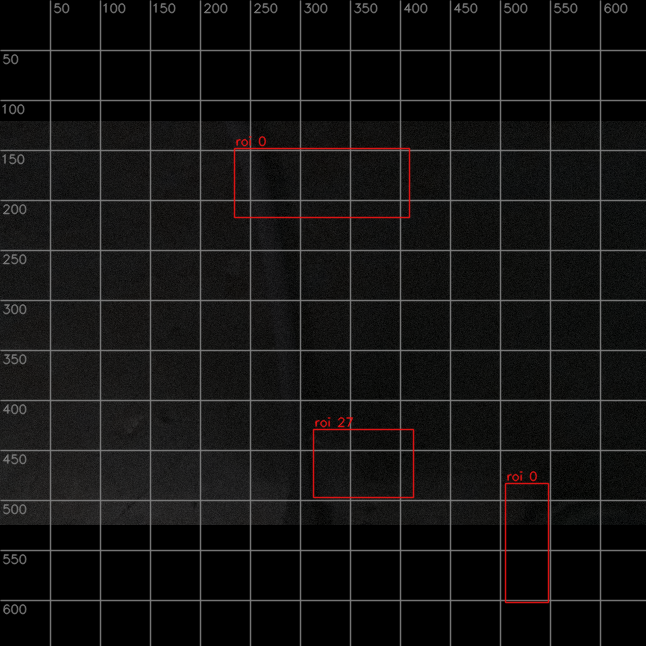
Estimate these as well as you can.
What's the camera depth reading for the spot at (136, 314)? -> Approximately 9.9 cm.
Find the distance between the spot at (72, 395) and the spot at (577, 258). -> Approximately 10.7 cm.
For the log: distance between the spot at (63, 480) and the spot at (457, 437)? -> Approximately 8.6 cm.
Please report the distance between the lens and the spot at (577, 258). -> Approximately 10.1 cm.
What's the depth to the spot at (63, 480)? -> Approximately 10.8 cm.
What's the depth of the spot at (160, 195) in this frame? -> Approximately 9.2 cm.
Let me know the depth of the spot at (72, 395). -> Approximately 10.3 cm.
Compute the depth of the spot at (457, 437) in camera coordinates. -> Approximately 11.0 cm.
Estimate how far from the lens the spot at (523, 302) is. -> Approximately 10.3 cm.
